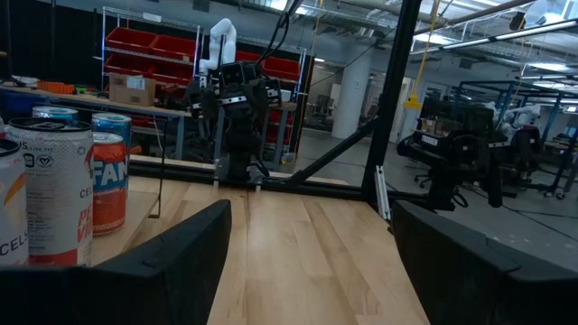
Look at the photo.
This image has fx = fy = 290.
The red can sideways from the fingers: how far (millimetres)?
Answer:
It's 228mm to the left.
What's the range from the camera to the red can (millimetres)?
Answer:
About 352mm from the camera.
